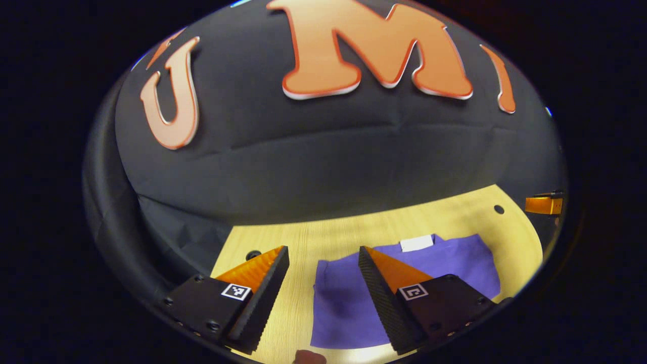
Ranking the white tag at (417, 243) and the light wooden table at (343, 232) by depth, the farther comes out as the light wooden table.
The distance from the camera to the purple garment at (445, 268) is 233 mm.
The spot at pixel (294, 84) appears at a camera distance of 203 mm.
